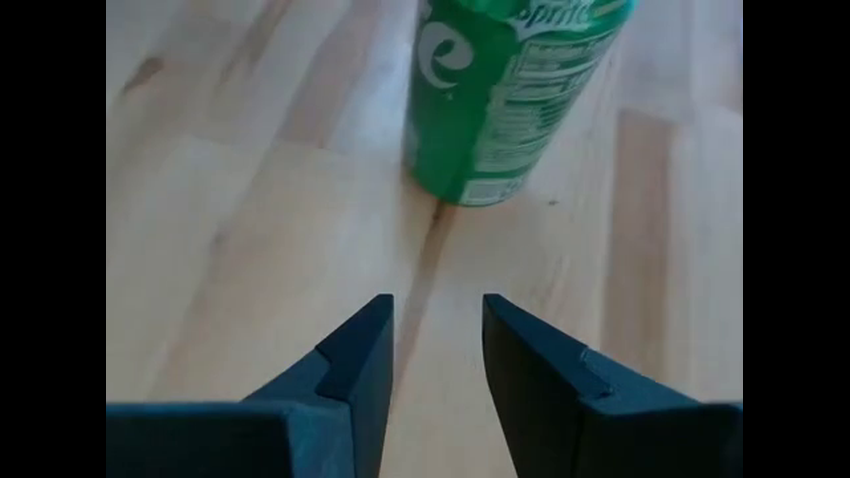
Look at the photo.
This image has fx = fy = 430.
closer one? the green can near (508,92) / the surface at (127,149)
The green can near (508,92)

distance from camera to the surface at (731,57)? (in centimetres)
28.2cm

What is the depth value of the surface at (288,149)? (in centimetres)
21.6cm

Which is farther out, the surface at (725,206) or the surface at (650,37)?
The surface at (650,37)

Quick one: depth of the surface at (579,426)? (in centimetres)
6.1cm

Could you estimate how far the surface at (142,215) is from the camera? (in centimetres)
19.2cm

